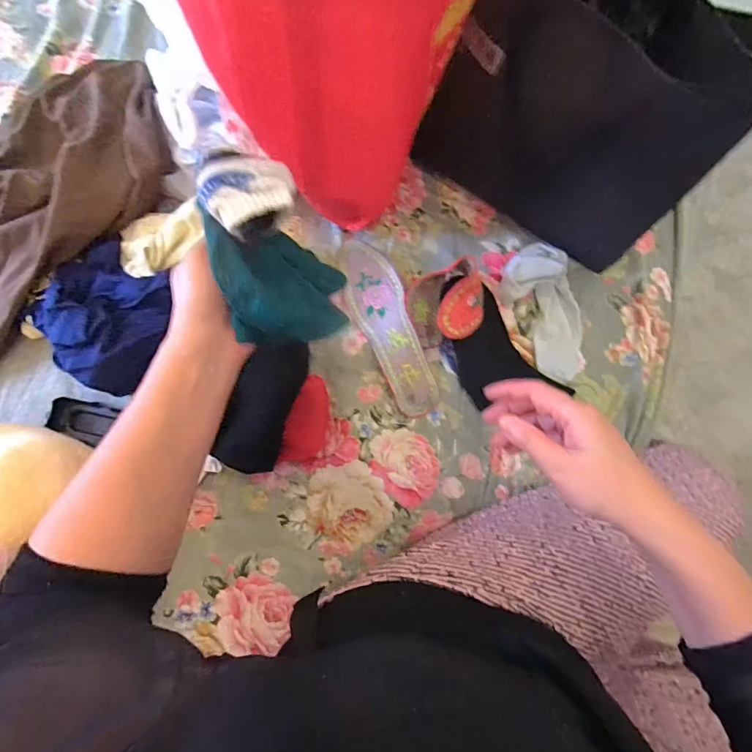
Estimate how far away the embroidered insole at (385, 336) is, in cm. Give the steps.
Endpoints: (353, 236), (417, 417)
Real size ≈ 23.4 cm
Size in the image = √((417 - 353)² + (417 - 236)²) = 192 px
Focal length ≈ 420 px
Distance from the camera = focal length · real size / size in the image = 420 · 23.4 / 192 = 51.2 cm
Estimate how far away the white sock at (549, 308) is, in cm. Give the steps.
Endpoints: (533, 243), (566, 384)
Real size ≈ 17.5 cm
Size in the image = √((566 - 533)² + (384 - 243)²) = 145 px
Distance from the camera = focal length · real size / size in the image = 420 · 17.5 / 145 = 50.7 cm
